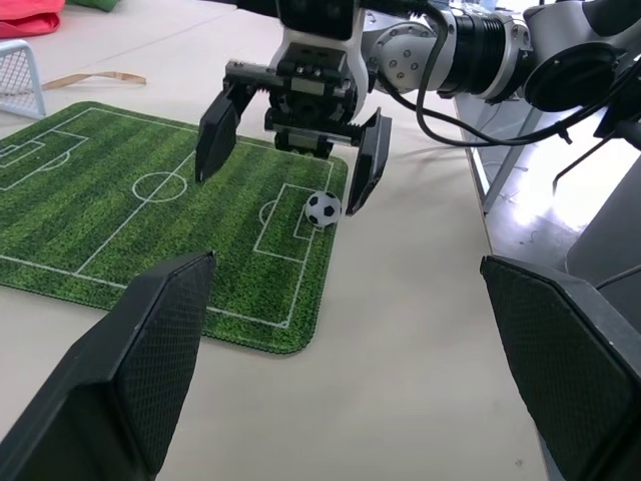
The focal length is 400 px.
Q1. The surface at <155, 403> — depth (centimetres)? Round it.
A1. Depth: 7 centimetres.

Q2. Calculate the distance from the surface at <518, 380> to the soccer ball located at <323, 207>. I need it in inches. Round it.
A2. 7 inches or so.

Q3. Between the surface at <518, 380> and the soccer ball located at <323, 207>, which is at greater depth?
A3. The soccer ball located at <323, 207> lies farther out.

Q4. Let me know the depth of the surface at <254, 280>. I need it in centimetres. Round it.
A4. Close to 21 centimetres.

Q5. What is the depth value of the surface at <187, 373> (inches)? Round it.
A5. Roughly 3 inches.

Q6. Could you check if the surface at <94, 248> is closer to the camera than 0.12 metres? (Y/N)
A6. N

